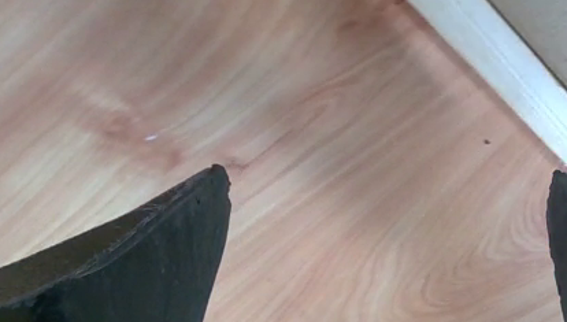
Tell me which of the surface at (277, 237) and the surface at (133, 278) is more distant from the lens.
the surface at (277, 237)

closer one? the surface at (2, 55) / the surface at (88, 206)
the surface at (2, 55)

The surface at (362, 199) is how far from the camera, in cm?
20.4 cm

